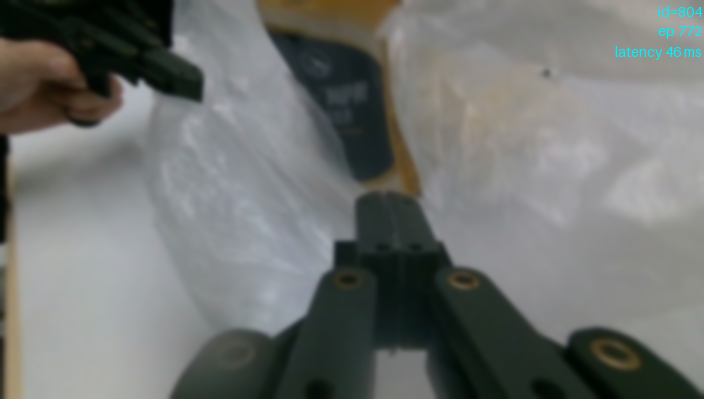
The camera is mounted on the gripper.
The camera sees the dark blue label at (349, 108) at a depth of 15.7 cm.
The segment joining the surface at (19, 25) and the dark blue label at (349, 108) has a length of 22.1 cm.
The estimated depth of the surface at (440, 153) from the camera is 23.5 cm.
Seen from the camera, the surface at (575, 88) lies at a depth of 24.7 cm.
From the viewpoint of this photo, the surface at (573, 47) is 27.5 cm away.
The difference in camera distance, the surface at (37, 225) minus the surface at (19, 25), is 6.0 cm.
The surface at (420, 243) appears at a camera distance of 8.1 cm.
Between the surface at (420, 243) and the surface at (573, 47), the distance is 27.9 cm.
